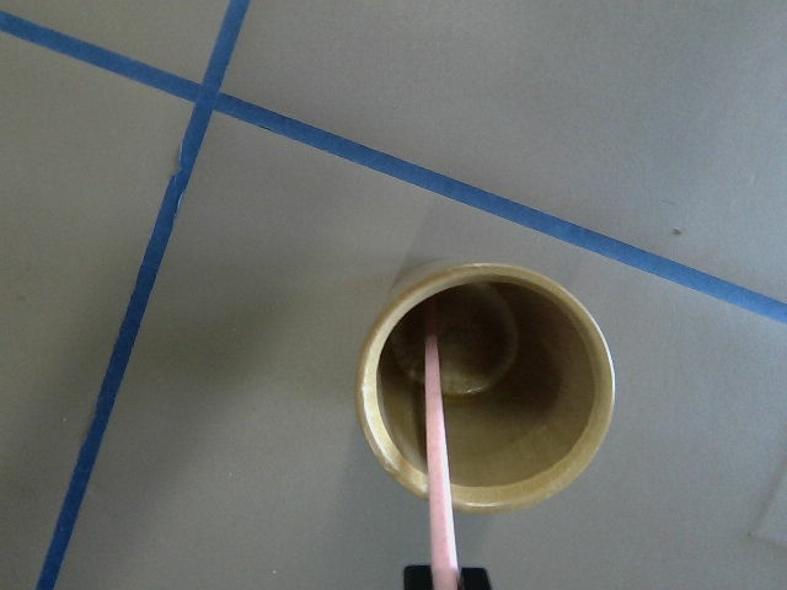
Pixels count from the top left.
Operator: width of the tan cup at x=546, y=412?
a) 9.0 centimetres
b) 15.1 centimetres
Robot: a) 9.0 centimetres
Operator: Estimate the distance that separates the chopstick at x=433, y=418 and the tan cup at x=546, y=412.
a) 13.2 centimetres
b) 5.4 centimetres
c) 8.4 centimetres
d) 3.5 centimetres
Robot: b) 5.4 centimetres
